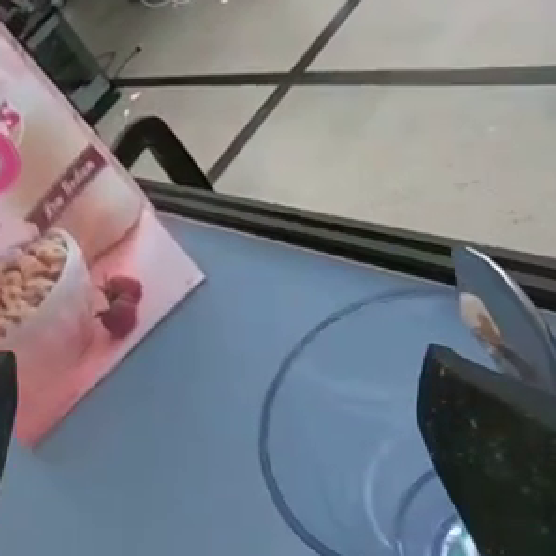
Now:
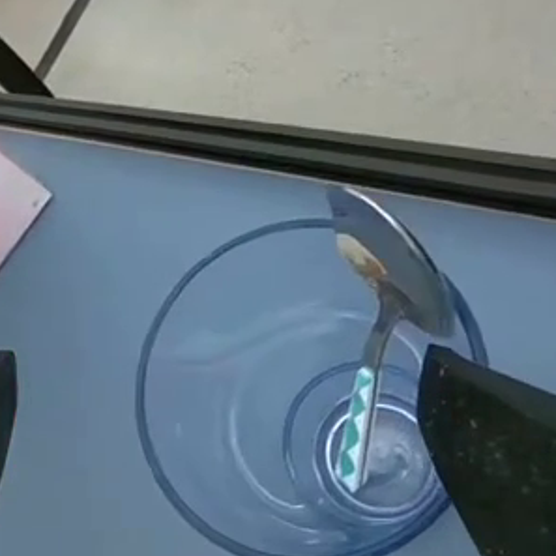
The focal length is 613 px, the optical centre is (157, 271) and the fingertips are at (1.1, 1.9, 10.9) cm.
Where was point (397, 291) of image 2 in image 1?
[510, 353]
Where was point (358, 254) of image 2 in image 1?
[475, 312]
